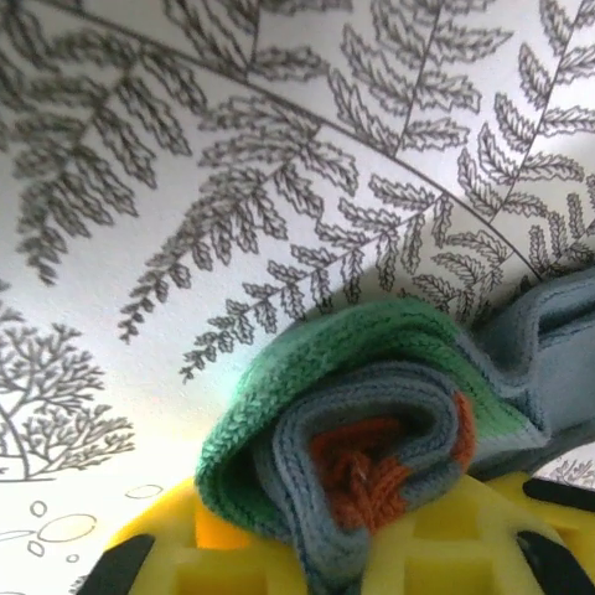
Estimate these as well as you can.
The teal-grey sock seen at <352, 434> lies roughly 1.0 inches from the fingertips.
